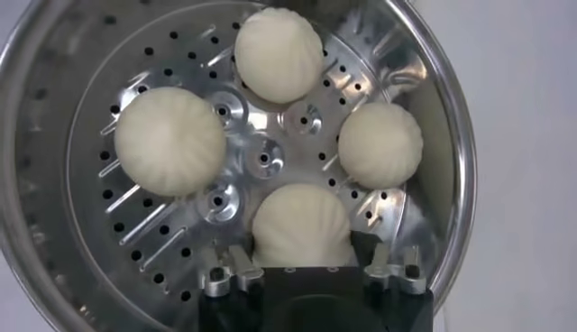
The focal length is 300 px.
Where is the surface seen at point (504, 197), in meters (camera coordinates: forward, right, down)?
(0.363, 0.264, 0.032)

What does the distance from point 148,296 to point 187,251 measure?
3.8 cm

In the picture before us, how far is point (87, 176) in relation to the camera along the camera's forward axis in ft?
0.679

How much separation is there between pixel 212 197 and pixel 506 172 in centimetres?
35.7

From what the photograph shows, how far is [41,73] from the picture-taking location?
0.542ft

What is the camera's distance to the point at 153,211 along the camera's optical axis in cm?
21.7

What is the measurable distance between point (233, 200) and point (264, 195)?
0.025 meters

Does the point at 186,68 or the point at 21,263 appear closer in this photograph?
the point at 21,263

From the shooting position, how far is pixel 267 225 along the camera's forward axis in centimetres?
23.1

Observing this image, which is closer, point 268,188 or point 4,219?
point 4,219

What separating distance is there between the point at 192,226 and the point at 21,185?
10.3 cm

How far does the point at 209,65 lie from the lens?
0.820 feet

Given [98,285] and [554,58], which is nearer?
[98,285]

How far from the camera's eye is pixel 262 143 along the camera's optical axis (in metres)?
0.251

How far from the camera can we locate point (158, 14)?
23.8cm

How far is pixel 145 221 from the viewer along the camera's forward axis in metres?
0.215

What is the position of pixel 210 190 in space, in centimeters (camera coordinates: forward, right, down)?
(23.2, -6.3, 1.5)

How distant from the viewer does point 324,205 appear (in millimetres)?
233

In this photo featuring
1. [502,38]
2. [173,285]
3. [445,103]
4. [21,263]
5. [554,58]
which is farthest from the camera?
[502,38]

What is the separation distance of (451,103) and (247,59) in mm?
163

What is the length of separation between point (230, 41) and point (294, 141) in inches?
4.08

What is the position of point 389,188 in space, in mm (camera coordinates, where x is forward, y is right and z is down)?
(249, 83, 14)

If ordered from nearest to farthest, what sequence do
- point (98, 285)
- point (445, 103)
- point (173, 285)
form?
point (98, 285) → point (173, 285) → point (445, 103)
